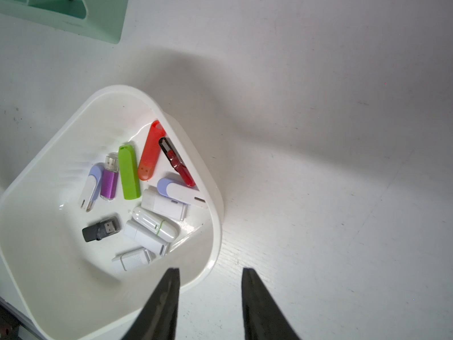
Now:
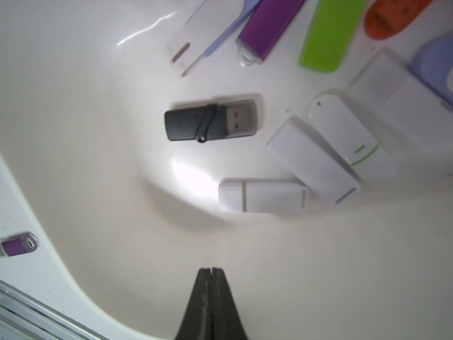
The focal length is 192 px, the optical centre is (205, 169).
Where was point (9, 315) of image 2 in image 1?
out of view
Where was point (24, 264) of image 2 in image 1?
hidden
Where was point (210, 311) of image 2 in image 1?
on the gripper
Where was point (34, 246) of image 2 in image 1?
hidden
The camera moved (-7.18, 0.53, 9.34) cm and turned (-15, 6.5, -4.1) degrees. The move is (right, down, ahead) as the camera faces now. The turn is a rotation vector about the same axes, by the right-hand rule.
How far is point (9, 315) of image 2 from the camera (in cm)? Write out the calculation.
In image 1: out of view, so can't triangulate
Depth ≈ 24.7 cm
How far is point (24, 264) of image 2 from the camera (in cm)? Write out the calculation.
In image 1: hidden, so can't triangulate
Depth ≈ 20.7 cm
